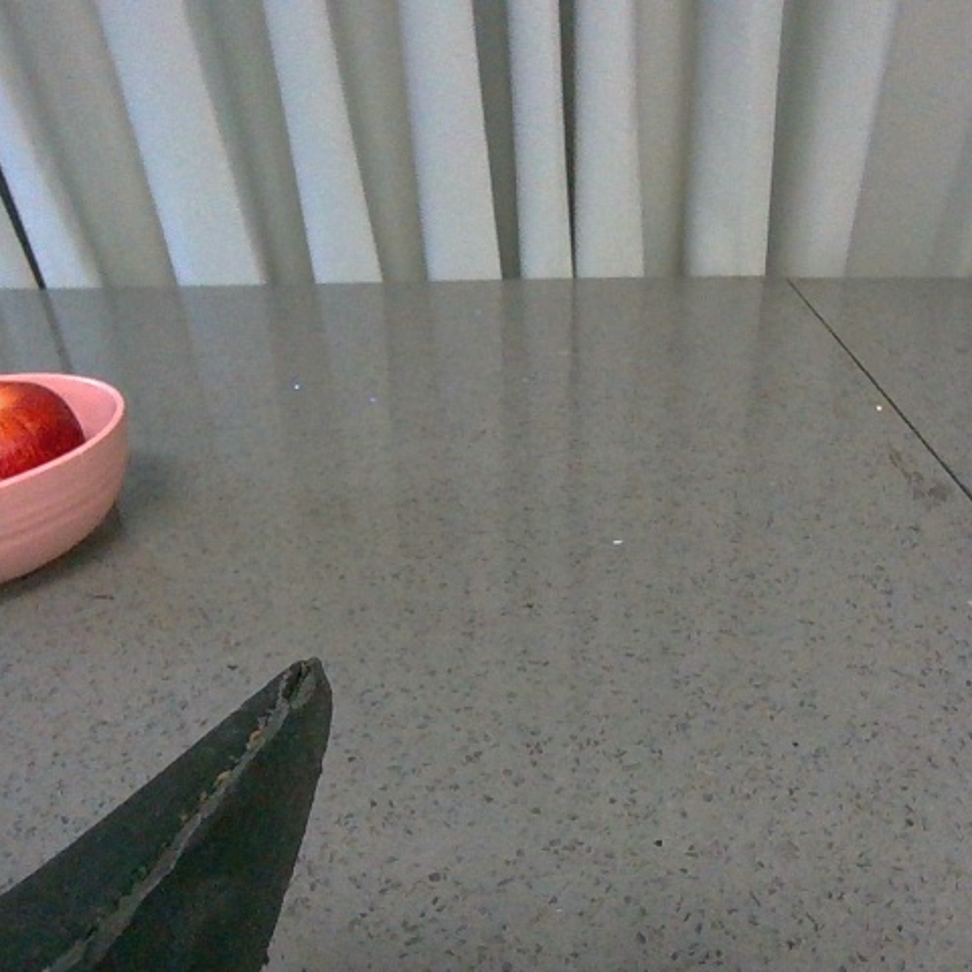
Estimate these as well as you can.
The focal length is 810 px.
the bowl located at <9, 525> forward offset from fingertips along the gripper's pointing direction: 0.176 meters
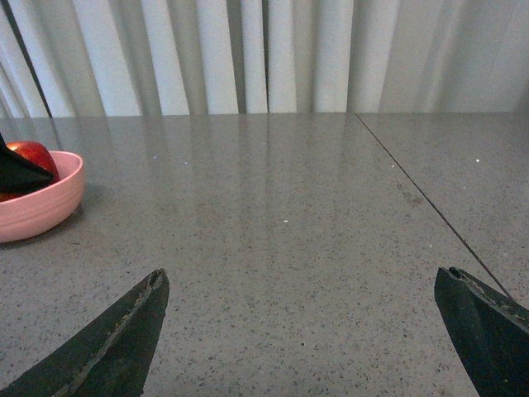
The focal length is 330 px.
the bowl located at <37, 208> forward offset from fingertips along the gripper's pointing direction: 0.176 meters
